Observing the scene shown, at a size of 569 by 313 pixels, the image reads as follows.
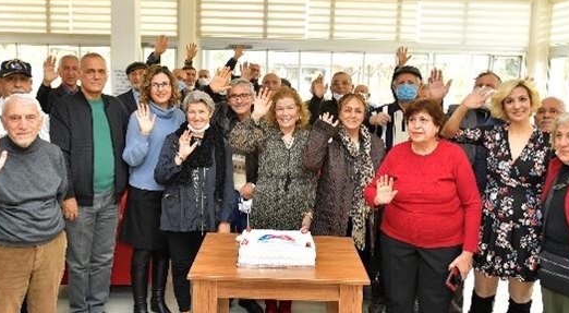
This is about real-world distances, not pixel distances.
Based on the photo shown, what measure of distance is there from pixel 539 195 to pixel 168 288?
109 inches

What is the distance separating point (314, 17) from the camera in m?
9.02

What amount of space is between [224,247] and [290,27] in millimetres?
6760

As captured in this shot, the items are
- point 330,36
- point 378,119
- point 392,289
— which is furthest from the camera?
point 330,36

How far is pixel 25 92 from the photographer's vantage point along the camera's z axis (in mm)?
3161

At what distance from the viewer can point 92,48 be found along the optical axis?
8.87 meters

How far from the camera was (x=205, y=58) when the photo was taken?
9.06 metres

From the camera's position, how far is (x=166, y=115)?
3347 mm

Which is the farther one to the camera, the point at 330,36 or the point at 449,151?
the point at 330,36

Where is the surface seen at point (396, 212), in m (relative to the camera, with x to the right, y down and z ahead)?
(0.58, 0.29, 2.85)

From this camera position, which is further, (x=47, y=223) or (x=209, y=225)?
(x=209, y=225)

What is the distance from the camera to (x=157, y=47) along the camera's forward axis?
188 inches

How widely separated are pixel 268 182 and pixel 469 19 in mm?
7231

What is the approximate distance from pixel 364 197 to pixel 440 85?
0.92 meters

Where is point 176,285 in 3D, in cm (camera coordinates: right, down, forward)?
(-68, 80, 337)

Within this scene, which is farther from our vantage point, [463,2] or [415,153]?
[463,2]

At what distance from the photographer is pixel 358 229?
3336 millimetres

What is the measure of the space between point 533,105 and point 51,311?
261cm

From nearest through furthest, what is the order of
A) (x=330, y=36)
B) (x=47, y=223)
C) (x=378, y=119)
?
(x=47, y=223)
(x=378, y=119)
(x=330, y=36)

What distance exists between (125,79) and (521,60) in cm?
690

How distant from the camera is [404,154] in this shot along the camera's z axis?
2841 mm

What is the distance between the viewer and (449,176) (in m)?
2.73

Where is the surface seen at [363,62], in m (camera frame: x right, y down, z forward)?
(1.31, -1.56, 9.20)
